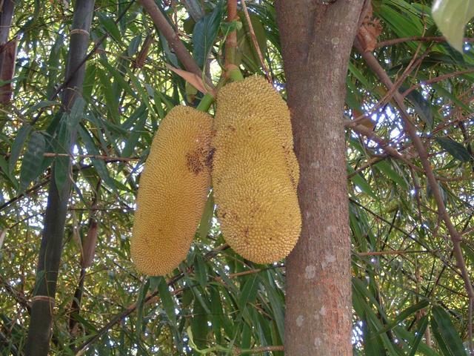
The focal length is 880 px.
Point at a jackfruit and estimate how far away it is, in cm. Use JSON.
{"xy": [172, 190], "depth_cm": 198.0}
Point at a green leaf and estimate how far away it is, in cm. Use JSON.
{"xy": [206, 34], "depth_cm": 214.7}
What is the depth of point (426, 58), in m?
2.477
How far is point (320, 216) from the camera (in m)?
1.783
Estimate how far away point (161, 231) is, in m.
1.971
